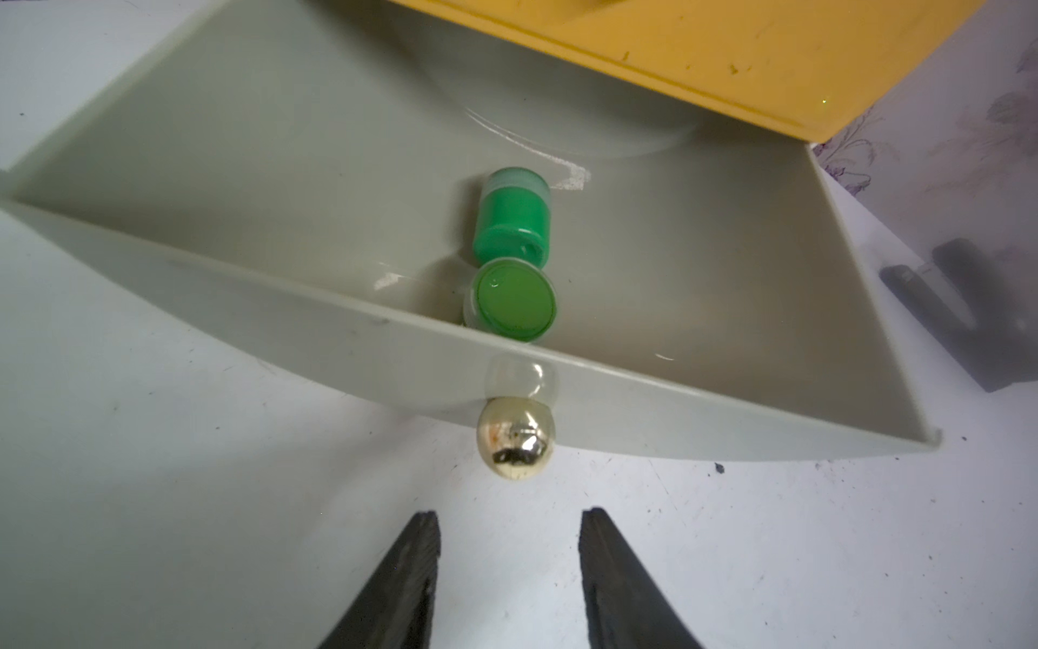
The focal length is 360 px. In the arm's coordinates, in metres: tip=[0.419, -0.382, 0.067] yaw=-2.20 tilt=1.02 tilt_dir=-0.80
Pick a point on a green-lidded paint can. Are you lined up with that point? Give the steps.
Green-lidded paint can: at (513, 222)
Spot straight below the gripper: (475, 532)
Offset right in the image ≈ 0.002 m
Offset up in the image ≈ 0.103 m
Image right, in the arm's axes = (cos(yaw), sin(yaw)) = (cos(-2.20), sin(-2.20)) = (-0.589, -0.808)
Image up, in the arm's axes = (-sin(yaw), cos(yaw)) = (0.808, -0.589)
Move = offset right · image right + offset up · image up = 0.002 · (-0.589, -0.808) + 0.103 · (0.808, -0.589) = (0.082, -0.062) m
New position = tip + move = (0.419, -0.382) + (0.082, -0.062) = (0.501, -0.444) m
Distance to move = √(0.082² + (-0.062)²) = 0.103 m
Lined up (within 0.02 m)? 0.103 ≥ 0.02, so no
